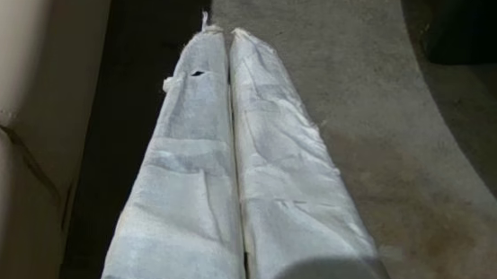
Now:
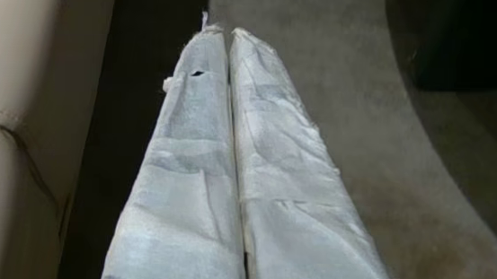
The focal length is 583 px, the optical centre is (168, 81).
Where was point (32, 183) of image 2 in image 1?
[30, 178]
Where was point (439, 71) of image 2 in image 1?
[452, 44]
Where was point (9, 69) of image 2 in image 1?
[1, 62]
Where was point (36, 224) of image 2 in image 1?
[35, 219]
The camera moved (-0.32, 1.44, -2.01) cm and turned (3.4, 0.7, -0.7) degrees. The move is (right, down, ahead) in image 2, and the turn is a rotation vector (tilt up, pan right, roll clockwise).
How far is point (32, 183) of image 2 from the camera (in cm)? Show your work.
Same point in image 1: (30, 178)
Lens distortion: small
Without the rotation = (30, 178) rotated by (-3.4, -0.7, 0.7) degrees = (19, 213)
Parallax in y = 213 − 183 = 30 px
Pixels from centre = 213 − 81 = 132 px
Depth = (focal length × move down − pixels from centre × move ahead) ÷ parallax = (583 × 1.44 − 132 × (-2.01)) ÷ 30 = (839.52 − (-265.32)) ÷ 30 = 1104.84 ÷ 30 = 36.8 cm
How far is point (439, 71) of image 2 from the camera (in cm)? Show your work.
Same point in image 1: (452, 44)
Lens distortion: small
Without the rotation = (452, 44) rotated by (-3.4, -0.7, 0.7) degrees = (443, 82)
Parallax in y = 82 − 71 = 11 px
Pixels from centre = 82 − 81 = 1 px
Depth = (focal length × move down − pixels from centre × move ahead) ÷ parallax = (583 × 1.44 − 1 × (-2.01)) ÷ 11 = (839.52 − (-2.01)) ÷ 11 = 841.53 ÷ 11 = 76.5 cm
